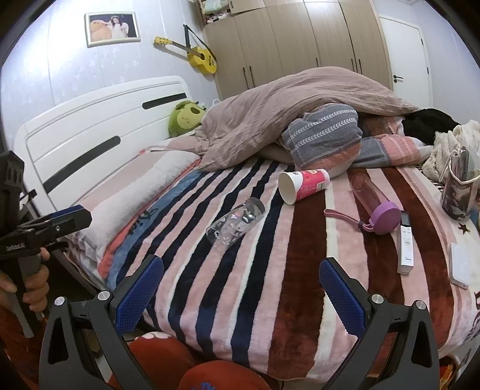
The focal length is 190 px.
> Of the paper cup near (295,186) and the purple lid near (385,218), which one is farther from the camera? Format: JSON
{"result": "paper cup"}
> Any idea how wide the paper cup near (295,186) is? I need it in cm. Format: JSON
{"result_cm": 6.4}
